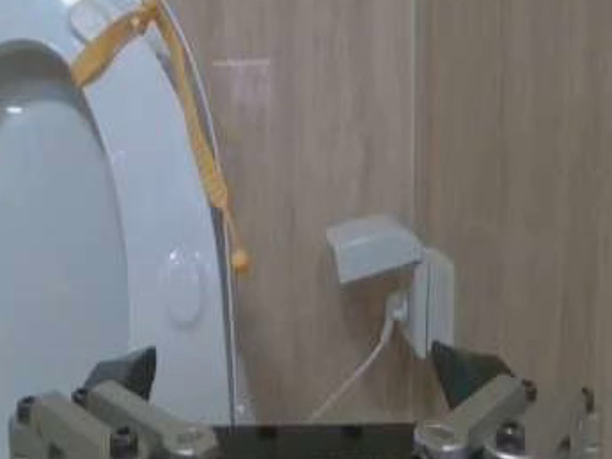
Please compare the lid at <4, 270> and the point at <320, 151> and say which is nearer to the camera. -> the lid at <4, 270>
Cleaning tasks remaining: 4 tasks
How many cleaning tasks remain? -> There are 4 tasks remaining.
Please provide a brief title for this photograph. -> Robot Gripper Facing a Toilet
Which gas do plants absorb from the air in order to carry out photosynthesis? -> Plants absorb carbon dioxide for photosynthesis.
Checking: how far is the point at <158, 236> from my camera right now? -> 425 mm
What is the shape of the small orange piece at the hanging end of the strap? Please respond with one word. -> Round
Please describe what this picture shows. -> The picture shows a gripper in front of a white toilet with an orange strap attached, beside a wood-grain wall bearing a white covered outlet with a cord plugged in.
